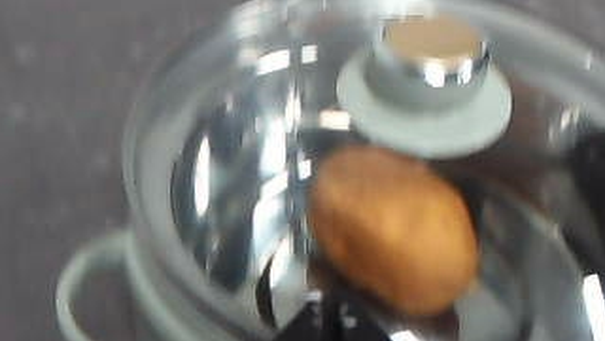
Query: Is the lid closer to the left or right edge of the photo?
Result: right
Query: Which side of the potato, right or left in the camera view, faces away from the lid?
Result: left
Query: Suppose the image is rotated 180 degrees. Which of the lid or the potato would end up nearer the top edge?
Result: the potato
